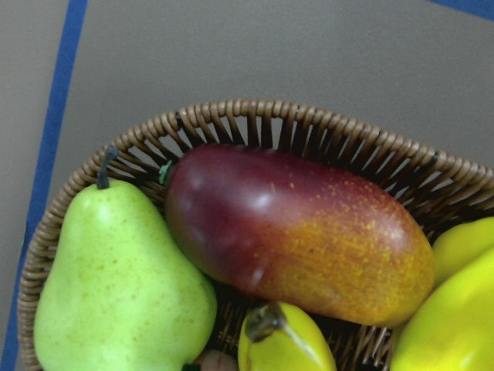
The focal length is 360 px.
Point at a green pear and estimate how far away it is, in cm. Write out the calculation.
Pixel: (126, 304)
Edges: (49, 275), (203, 275)
Size in the image = 203 - 49 = 154 px
Physical size: about 6.2 cm
Distance = focal length * physical size / size in the image = 360 * 6.2 / 154 = 14.5 cm
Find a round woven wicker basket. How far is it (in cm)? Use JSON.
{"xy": [444, 189], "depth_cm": 15.3}
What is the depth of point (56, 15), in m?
0.187
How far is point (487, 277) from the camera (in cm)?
12.7
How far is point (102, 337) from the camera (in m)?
0.131
